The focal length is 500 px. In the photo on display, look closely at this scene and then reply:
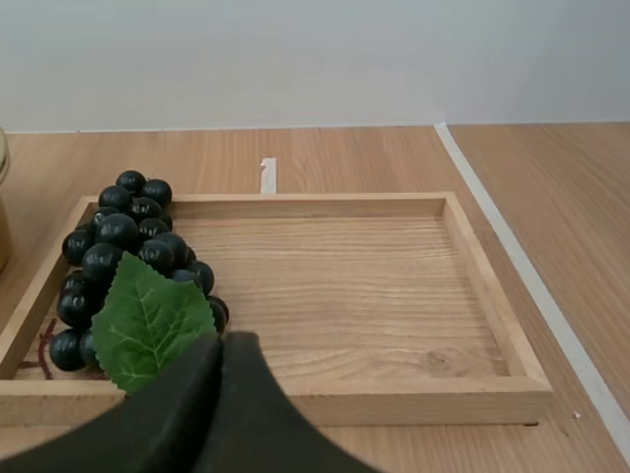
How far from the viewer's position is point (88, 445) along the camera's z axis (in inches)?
2.38

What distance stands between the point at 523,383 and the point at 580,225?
0.592ft

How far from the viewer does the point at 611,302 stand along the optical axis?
0.304 meters

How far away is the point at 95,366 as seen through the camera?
0.735ft

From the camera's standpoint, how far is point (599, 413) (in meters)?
0.248

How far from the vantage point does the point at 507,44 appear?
44.5 centimetres

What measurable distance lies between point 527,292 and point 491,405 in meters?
0.102

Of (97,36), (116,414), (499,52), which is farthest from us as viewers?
(499,52)

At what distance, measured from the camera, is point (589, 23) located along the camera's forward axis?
0.439m

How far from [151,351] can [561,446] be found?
7.43 inches

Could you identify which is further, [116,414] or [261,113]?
[261,113]

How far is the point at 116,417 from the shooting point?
0.072 metres

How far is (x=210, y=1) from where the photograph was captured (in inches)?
15.89

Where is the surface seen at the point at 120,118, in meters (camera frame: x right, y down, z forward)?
(-0.187, -0.113, 0.464)

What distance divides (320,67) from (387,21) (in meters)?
0.069

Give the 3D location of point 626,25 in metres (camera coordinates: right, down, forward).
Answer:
(0.272, -0.185, 0.443)

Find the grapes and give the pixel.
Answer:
[127,244]

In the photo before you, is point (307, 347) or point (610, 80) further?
point (610, 80)
